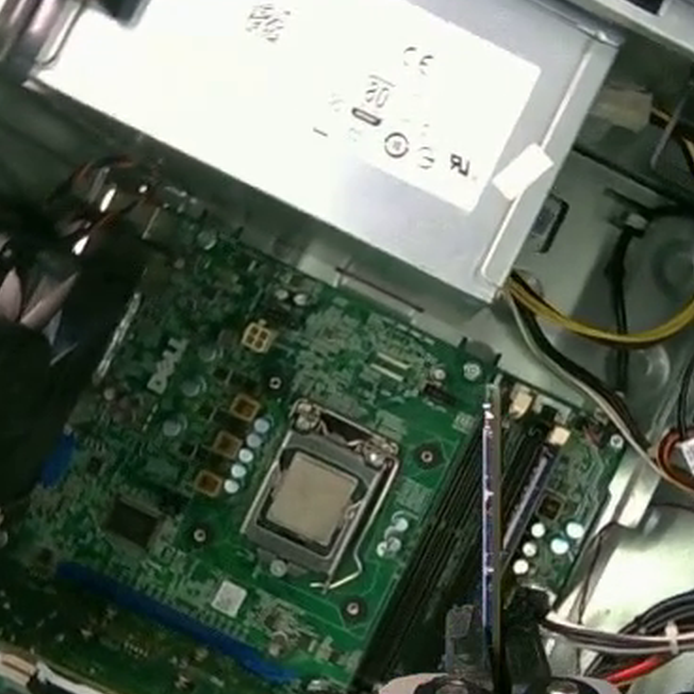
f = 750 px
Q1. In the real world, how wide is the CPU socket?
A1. About 1.9 inches

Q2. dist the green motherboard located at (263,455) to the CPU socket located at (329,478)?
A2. About 1.2 inches

